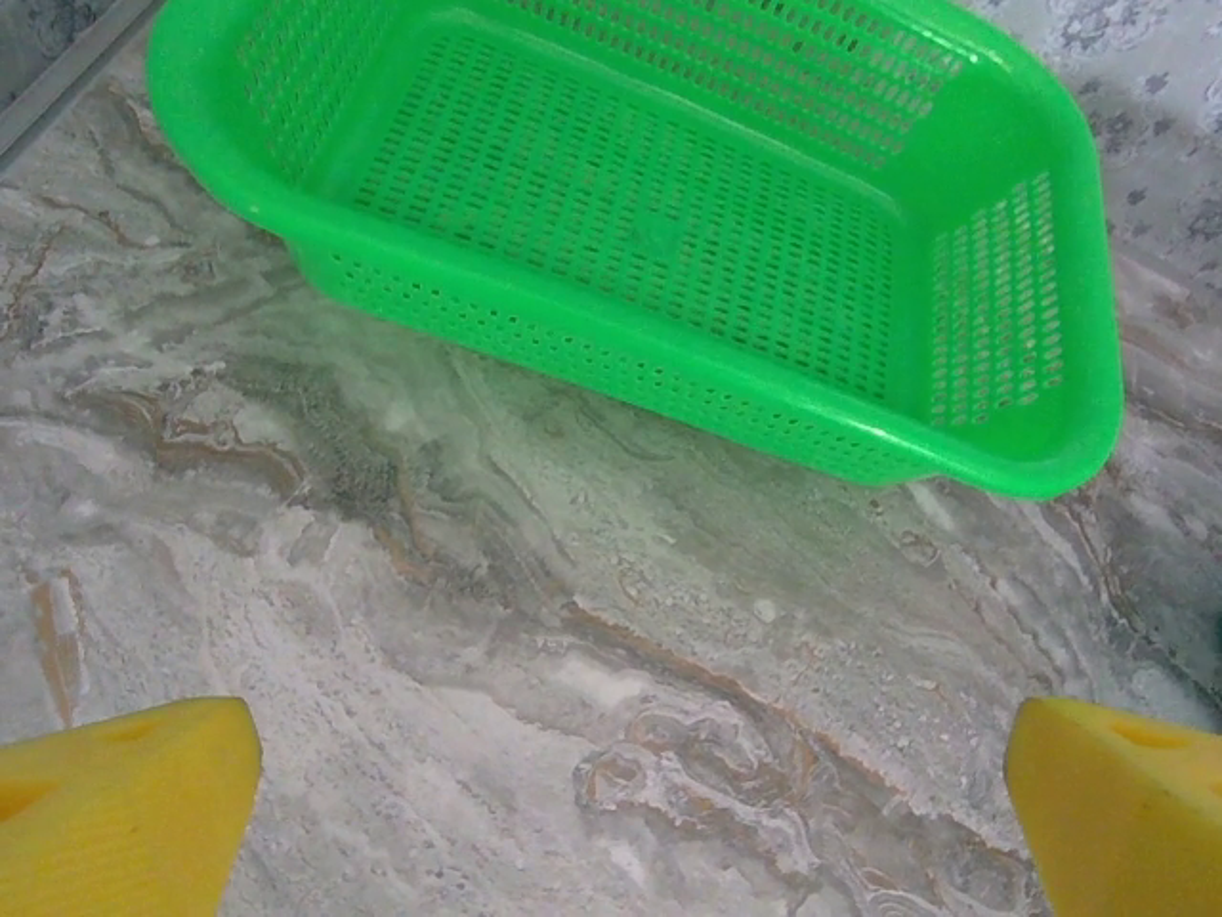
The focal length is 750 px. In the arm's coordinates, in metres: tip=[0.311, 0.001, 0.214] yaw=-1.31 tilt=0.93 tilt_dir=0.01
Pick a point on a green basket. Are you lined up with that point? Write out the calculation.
Green basket: pixel (799, 228)
Going straight down, the gripper lands at: (456, 786)
Error right in the image ≈ 0.159 m
Error up in the image ≈ 0.286 m
Image right, in the arm's axes = (cos(yaw), sin(yaw)) = (cos(-1.31), sin(-1.31)) = (0.258, -0.966)
Image up, in the arm's axes = (-sin(yaw), cos(yaw)) = (0.966, 0.258)
Move = error right × image right + error up × image up = 0.159 × (0.258, -0.966) + 0.286 × (0.966, 0.258) = (0.317, -0.080) m
Goal = tip + move = (0.311, 0.001) + (0.317, -0.080) = (0.628, -0.079) m
Distance to move = √(0.317² + (-0.080)²) = 0.327 m
Lined up (within 0.02 m)? 0.327 ≥ 0.02, so no
